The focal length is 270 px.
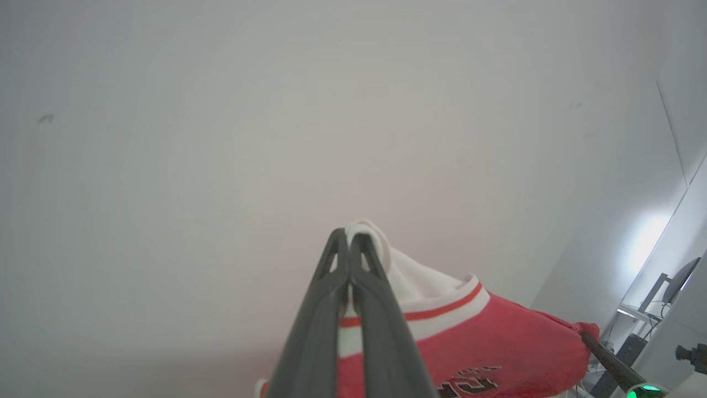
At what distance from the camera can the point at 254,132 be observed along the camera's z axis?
8.30 inches

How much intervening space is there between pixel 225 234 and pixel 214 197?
3.1cm

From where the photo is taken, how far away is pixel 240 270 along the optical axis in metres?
0.23

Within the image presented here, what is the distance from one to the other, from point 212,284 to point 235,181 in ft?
0.30

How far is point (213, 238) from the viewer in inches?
8.57

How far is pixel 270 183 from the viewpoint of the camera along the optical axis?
21.7 cm

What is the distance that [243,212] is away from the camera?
21.6cm

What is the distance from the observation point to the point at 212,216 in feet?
0.71

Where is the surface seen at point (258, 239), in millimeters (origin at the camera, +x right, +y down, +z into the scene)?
(-77, 39, 224)

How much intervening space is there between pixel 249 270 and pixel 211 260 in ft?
0.10

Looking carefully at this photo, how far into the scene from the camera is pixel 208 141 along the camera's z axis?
0.21 meters

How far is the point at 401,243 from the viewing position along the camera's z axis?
29.0cm

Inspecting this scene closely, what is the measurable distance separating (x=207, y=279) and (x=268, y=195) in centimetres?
8.8

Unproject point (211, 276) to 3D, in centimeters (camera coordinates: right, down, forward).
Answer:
(-11.7, 7.0, 22.4)

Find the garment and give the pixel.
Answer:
(486,348)
